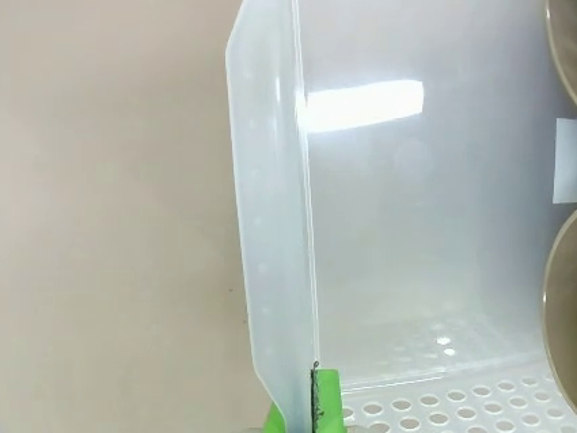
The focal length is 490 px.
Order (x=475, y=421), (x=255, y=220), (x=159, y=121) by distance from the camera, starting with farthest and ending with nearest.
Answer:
(x=159, y=121), (x=475, y=421), (x=255, y=220)

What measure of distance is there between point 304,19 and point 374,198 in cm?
7.7

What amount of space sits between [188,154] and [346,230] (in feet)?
0.280

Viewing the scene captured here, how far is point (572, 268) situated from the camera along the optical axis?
0.167 m

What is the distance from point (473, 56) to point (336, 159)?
7.2cm

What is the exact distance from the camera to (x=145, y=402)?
26.7cm

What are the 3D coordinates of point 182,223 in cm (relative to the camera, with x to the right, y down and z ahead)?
(-5.2, 0.3, 23.8)

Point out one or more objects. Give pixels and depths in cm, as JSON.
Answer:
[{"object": "basket", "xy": [278, 262], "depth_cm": 11.3}]

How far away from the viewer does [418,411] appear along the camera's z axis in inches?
7.49

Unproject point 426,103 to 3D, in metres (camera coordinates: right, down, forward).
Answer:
(0.056, -0.046, 0.190)

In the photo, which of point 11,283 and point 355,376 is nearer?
point 355,376

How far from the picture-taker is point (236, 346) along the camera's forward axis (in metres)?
0.251

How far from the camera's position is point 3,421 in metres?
0.291

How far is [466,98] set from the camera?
190 millimetres

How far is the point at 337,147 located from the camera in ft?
0.631

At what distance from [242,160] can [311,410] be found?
0.067m

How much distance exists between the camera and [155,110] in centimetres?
22.7

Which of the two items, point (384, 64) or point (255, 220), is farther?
point (384, 64)
